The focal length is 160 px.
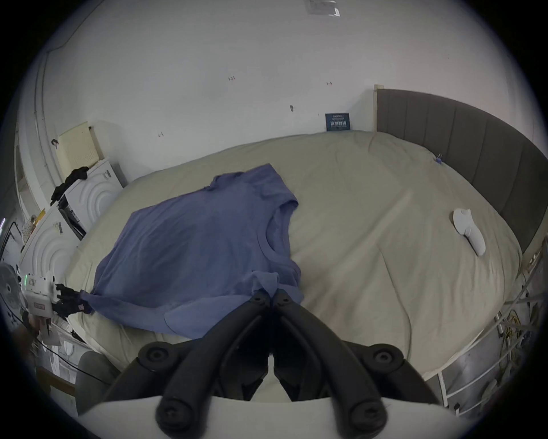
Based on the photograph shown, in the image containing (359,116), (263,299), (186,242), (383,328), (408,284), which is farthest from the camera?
(359,116)

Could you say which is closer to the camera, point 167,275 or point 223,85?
point 167,275

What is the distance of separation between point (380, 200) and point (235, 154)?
734 millimetres

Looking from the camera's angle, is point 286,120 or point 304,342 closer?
point 304,342

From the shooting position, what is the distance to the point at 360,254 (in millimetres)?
252

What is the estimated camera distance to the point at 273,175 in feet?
1.584

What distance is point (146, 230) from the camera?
41.3 cm

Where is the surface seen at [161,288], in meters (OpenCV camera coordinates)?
(-0.226, 0.137, 0.255)

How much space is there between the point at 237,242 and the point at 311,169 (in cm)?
34.2

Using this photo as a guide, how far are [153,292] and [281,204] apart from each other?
33.5cm

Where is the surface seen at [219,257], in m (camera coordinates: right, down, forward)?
(-0.108, 0.074, 0.300)

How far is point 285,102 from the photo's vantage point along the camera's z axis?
870 millimetres

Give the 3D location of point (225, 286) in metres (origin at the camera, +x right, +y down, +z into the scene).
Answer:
(-0.080, 0.110, 0.248)

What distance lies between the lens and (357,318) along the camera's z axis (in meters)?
0.178

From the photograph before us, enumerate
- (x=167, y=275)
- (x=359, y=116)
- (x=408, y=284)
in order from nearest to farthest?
(x=408, y=284)
(x=167, y=275)
(x=359, y=116)

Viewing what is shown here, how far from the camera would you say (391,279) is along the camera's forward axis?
20.5cm

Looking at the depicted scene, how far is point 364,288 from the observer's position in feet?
0.682

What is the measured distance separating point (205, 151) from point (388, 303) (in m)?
1.275

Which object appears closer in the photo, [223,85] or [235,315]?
[235,315]

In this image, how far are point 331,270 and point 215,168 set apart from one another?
66.7 centimetres

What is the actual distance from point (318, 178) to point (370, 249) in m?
0.272

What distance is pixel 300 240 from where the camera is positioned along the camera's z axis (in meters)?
0.301

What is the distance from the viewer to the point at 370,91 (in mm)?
756
